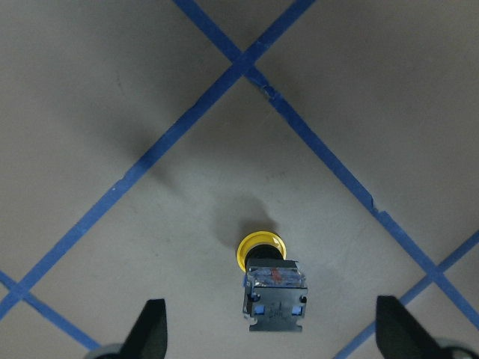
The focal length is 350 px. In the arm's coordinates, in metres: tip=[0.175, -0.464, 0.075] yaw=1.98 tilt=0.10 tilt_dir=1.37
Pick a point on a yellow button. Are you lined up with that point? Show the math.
Yellow button: at (257, 237)
Where the gripper would land: (254, 254)
Error right in the picture ≈ 0.007 m
Error up in the picture ≈ 0.000 m
Picture right, in the arm's axes = (cos(yaw), sin(yaw)) = (cos(1.98), sin(1.98)) = (-0.398, 0.917)
Picture up, in the arm's axes = (-sin(yaw), cos(yaw)) = (-0.917, -0.398)
Move = error right · picture right + error up · picture up = 0.007 · (-0.398, 0.917) + 0.000 · (-0.917, -0.398) = (-0.003, 0.006) m
Target = tip + move = (0.175, -0.464) + (-0.003, 0.006) = (0.172, -0.458) m
Length of the move = √((-0.003)² + 0.006²) = 0.007 m
Lined up (within 0.02 m)? 0.007 < 0.02, so yes
